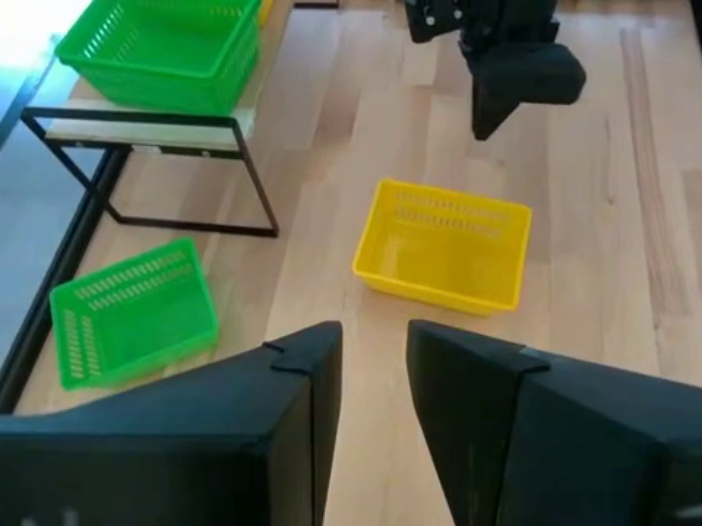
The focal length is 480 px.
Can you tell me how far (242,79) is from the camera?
1.404 feet

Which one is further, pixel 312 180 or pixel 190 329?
pixel 312 180

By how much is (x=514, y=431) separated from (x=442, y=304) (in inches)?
16.52

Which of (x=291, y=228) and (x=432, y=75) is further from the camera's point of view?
(x=432, y=75)

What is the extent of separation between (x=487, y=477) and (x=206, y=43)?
1.612ft

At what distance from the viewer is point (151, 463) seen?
3.7 cm

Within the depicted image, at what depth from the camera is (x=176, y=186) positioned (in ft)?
1.938

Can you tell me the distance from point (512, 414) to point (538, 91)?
311 mm

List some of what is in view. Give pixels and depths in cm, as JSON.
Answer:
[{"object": "loose green basket", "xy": [132, 311], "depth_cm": 50.9}]

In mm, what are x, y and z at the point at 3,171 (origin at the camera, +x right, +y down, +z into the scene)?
(-1388, -366, 1810)

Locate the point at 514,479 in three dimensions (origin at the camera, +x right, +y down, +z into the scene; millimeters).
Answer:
(22, 29, 64)

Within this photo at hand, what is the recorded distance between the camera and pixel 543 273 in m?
0.506

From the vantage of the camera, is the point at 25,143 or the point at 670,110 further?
the point at 25,143

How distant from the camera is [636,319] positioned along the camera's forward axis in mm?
479

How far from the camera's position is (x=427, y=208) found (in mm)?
509

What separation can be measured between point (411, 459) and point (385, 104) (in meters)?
0.439

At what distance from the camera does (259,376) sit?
61 mm

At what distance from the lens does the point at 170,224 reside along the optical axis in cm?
56.2
